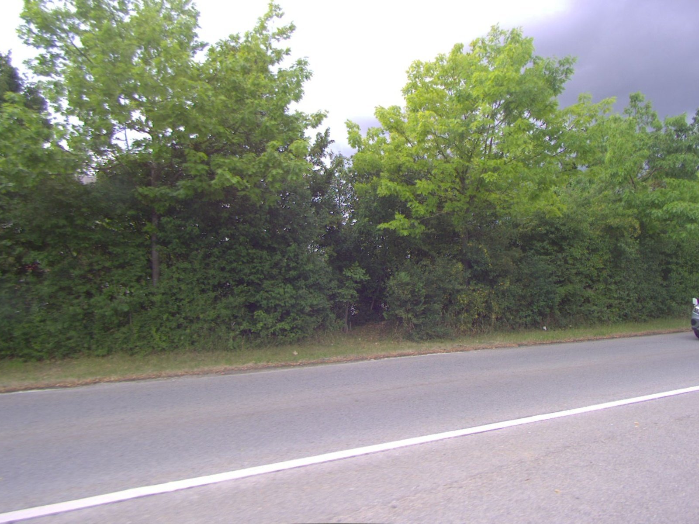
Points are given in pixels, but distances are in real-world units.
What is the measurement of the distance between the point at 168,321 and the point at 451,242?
330 inches

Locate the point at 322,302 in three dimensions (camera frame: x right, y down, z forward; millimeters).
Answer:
(-697, 1001, 11092)

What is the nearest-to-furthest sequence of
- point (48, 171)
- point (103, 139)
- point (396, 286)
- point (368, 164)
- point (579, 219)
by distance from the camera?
point (48, 171), point (103, 139), point (396, 286), point (368, 164), point (579, 219)

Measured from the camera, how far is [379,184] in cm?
1109

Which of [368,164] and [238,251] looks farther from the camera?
[368,164]

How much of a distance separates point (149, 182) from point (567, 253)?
489 inches

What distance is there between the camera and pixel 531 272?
44.0 feet

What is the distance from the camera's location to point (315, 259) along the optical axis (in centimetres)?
1076

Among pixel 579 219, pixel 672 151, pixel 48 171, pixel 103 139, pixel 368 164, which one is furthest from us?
pixel 672 151

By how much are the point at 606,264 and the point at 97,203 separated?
16053 mm

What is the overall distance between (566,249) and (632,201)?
151 inches

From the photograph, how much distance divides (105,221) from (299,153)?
174 inches

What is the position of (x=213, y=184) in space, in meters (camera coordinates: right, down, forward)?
(-2.68, -1.47, 8.43)

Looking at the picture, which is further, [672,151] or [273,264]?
[672,151]

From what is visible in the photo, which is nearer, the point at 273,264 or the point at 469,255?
the point at 273,264

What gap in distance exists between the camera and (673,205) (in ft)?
48.4

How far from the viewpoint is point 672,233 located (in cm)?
1508

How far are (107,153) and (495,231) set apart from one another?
10555mm

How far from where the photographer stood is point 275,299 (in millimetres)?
9787

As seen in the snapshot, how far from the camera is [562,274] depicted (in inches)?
562

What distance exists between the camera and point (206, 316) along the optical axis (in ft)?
30.3

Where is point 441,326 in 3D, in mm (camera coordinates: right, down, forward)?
(2511, 1695, 11750)

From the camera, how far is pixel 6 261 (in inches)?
349
